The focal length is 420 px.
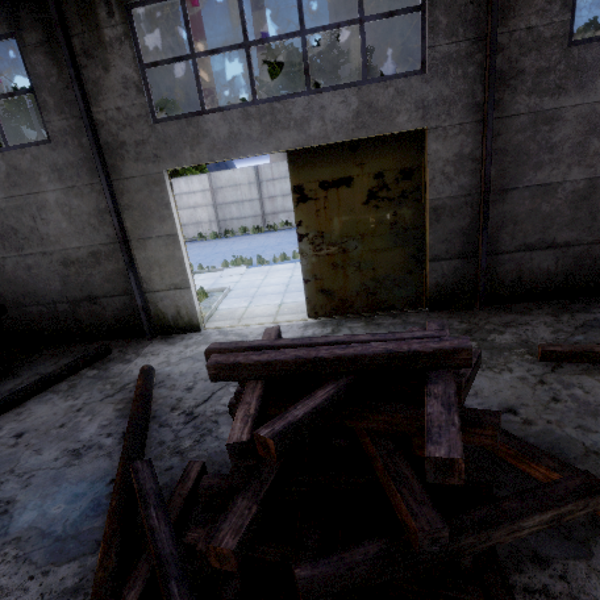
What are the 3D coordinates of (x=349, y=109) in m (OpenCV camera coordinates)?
(0.94, -3.71, 8.86)

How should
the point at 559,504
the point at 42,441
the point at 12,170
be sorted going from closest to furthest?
the point at 559,504 → the point at 42,441 → the point at 12,170

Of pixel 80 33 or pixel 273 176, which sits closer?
pixel 80 33

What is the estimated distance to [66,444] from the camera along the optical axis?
6.52 metres

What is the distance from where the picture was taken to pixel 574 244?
9.32 m

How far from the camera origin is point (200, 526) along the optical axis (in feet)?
13.2

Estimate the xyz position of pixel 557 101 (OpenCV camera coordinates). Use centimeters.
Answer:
(477, -363, 856)

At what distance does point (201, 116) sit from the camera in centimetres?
910

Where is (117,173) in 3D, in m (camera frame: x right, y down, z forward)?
(-4.12, -2.79, 9.60)

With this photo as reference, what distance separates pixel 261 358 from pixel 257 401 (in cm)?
53

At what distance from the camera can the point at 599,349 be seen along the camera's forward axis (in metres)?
6.95

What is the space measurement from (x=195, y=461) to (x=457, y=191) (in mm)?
7405

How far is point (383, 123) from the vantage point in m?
8.89

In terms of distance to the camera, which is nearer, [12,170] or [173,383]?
[173,383]

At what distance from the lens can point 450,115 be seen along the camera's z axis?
8.76 m

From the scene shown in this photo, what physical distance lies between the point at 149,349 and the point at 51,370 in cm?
228

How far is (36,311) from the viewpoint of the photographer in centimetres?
1087

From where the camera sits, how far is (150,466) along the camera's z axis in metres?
4.80

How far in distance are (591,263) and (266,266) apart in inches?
428

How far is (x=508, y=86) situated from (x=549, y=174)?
188 cm

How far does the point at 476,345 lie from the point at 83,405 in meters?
7.57

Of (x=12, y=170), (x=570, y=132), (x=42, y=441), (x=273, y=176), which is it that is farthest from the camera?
(x=273, y=176)
